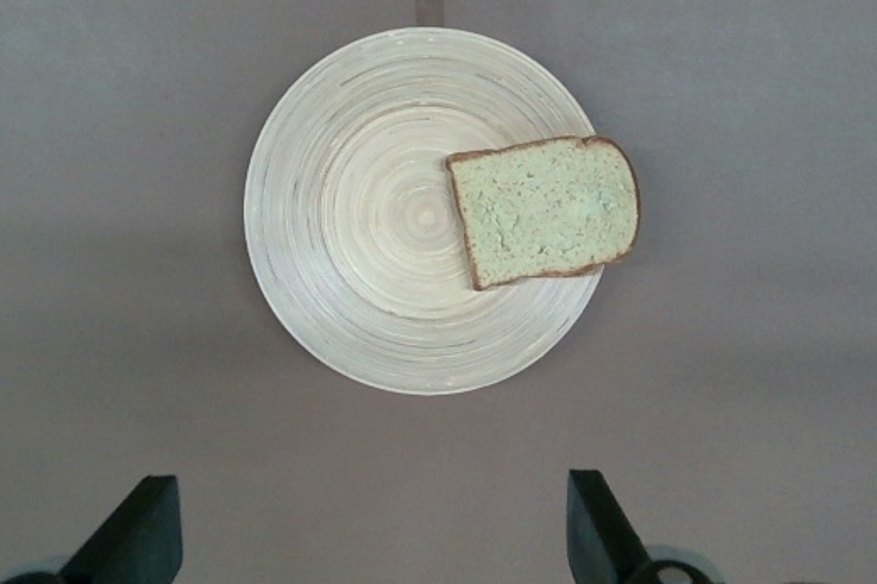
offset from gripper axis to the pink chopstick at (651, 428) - not in view
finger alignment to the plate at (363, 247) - left by 3.8 centimeters and up by 1.8 centimeters
